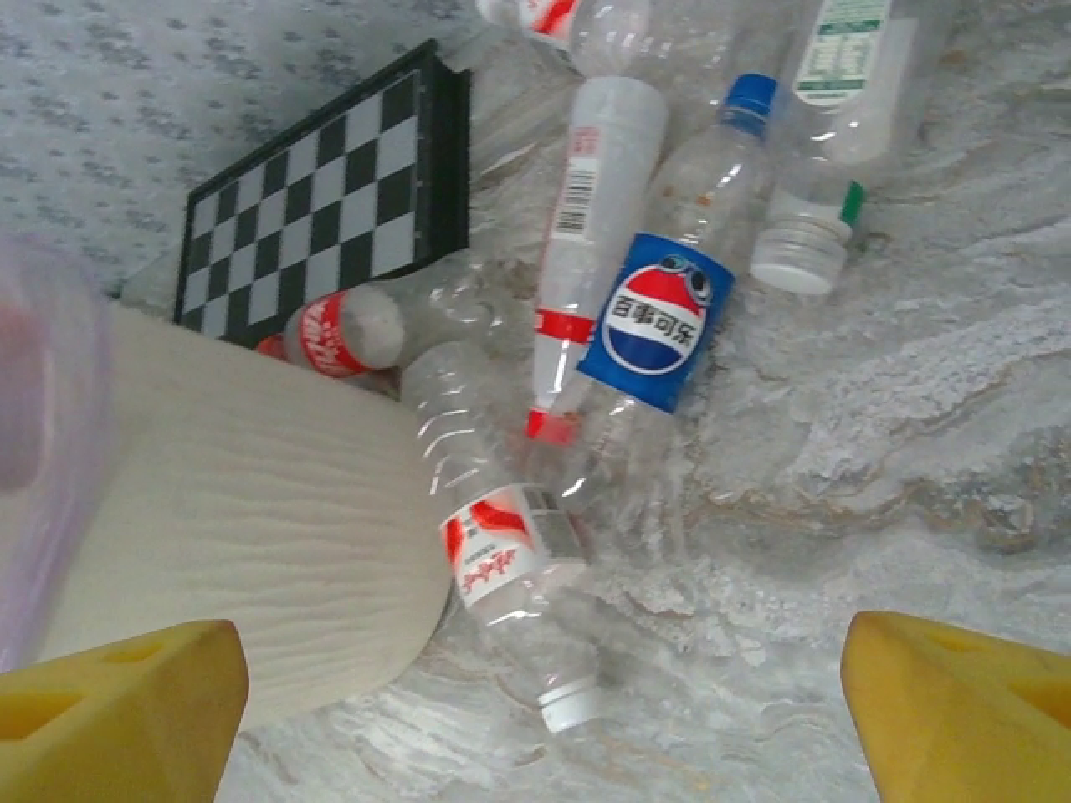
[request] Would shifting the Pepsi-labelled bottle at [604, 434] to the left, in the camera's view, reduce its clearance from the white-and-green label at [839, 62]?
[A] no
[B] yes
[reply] A
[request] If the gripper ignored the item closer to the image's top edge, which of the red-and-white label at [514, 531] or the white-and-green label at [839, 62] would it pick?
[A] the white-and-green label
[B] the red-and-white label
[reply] B
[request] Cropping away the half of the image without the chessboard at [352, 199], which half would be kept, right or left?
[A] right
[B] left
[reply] B
